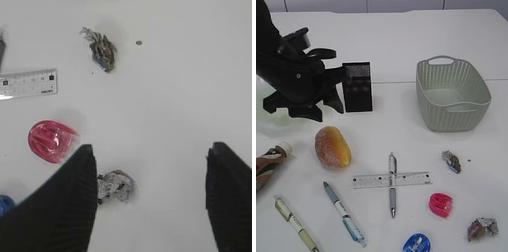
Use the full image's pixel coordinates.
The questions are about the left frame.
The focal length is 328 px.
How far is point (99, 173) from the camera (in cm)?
32.6
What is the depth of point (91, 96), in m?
0.349
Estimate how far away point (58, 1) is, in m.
0.389
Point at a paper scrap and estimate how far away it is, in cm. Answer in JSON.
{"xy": [115, 186], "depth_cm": 29.0}
